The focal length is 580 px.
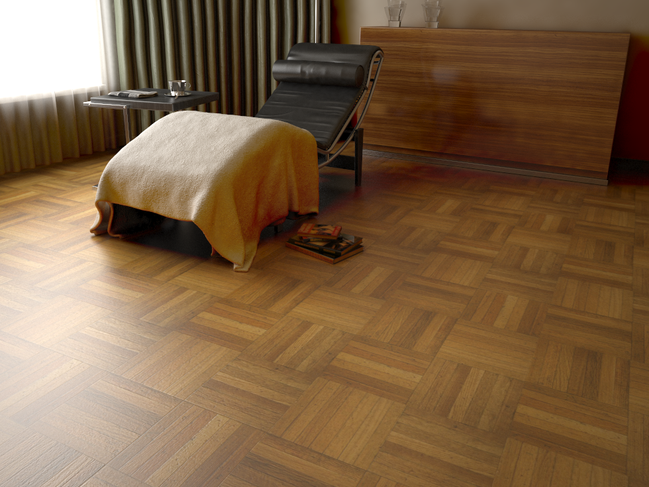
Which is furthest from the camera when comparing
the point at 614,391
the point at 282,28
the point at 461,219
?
the point at 282,28

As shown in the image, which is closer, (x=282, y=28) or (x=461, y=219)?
(x=461, y=219)

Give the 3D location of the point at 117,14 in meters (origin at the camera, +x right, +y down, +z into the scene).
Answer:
(-1.40, -1.54, 3.84)

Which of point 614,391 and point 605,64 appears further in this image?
point 605,64

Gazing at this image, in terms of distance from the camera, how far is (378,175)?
370 cm

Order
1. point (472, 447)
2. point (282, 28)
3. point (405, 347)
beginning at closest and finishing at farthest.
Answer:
point (472, 447) < point (405, 347) < point (282, 28)

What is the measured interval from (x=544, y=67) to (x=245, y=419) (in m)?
2.91

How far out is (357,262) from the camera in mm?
2415

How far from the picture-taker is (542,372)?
1.71 m

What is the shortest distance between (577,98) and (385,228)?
1604mm

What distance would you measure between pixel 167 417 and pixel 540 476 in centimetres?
89

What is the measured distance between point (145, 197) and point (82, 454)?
4.01ft

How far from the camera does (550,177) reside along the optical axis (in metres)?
3.68

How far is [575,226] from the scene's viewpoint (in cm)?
285

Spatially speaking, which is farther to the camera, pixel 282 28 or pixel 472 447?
pixel 282 28

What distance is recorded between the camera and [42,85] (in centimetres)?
351

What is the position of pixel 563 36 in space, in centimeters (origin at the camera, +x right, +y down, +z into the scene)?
(142, -123, 336)

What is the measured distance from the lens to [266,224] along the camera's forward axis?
103 inches

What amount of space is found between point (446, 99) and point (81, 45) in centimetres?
240

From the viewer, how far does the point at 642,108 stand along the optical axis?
12.1 ft

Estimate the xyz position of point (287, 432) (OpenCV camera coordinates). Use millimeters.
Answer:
(-91, 455, 1464)

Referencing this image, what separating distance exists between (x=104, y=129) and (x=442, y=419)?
11.1 feet

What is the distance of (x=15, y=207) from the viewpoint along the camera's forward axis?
300 centimetres
